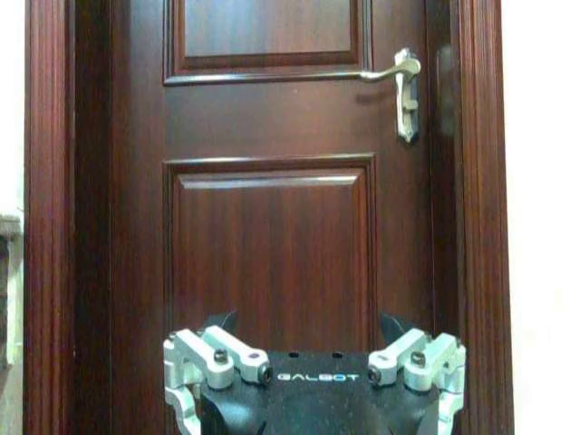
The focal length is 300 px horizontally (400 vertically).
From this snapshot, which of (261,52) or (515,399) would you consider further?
(261,52)

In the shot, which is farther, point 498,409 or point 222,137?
point 222,137

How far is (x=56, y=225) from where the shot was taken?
0.506 metres

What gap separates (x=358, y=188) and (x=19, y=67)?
2.141 feet

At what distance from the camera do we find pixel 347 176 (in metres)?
0.613

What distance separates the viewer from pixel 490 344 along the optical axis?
0.480 m

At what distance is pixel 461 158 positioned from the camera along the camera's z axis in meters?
0.508

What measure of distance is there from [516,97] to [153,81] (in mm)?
701

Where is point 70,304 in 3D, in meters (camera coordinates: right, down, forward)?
(-0.397, 0.110, 0.513)

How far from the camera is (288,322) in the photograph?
60.6cm

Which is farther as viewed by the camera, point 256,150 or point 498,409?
point 256,150

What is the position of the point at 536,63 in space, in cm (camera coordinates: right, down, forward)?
(42.3, -20.6, 51.6)

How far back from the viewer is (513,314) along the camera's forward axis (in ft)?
1.637

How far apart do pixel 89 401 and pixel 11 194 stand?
30.9cm

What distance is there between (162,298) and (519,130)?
2.347ft

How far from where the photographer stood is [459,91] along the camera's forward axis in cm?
51.3

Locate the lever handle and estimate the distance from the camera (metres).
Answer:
(406, 68), 0.573 metres

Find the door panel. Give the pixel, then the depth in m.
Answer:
[272,255], 0.610 m

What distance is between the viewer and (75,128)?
0.528 metres
